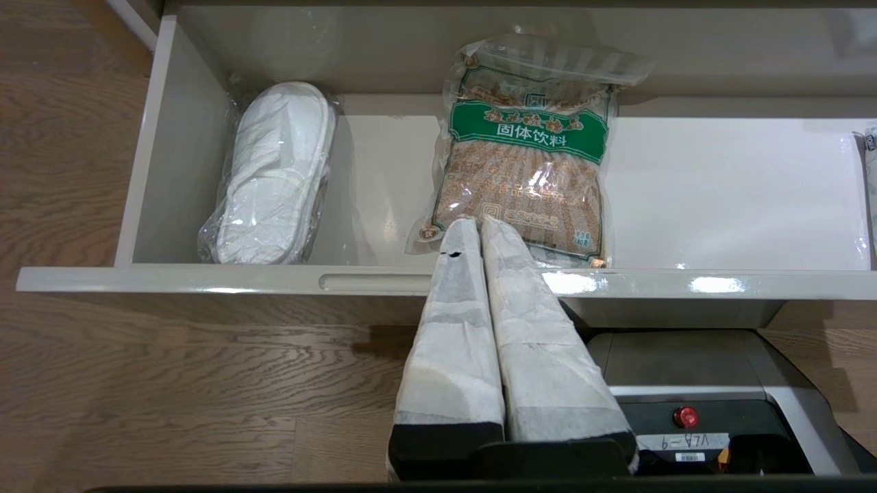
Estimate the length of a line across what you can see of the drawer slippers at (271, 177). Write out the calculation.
Physical size ≈ 11.0 cm
Edges: (231, 164), (323, 195)
Apparent size = sqrt((323 - 231)^2 + (195 - 164)^2) = 97 px
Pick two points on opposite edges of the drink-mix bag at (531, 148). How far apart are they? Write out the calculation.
Physical size ≈ 18.8 cm
Edges: (446, 129), (600, 164)
Apparent size = sqrt((600 - 446)^2 + (164 - 129)^2) = 158 px
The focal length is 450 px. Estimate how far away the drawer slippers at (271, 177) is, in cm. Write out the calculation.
Depth = focal length * physical size / apparent size = 450 * 11.0 / 97 = 51.0 cm
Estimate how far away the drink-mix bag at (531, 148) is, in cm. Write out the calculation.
Depth = focal length * physical size / apparent size = 450 * 18.8 / 158 = 53.5 cm
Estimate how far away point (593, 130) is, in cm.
53.9
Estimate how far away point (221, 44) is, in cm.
49.9
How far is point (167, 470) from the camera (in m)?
0.836
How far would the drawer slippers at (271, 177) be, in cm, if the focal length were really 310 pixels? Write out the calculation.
Depth = focal length * physical size / apparent size = 310 * 11.0 / 97 = 35.2 cm
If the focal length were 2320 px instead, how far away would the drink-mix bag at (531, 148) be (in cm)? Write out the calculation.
Depth = focal length * physical size / apparent size = 2320 * 18.8 / 158 = 276.1 cm
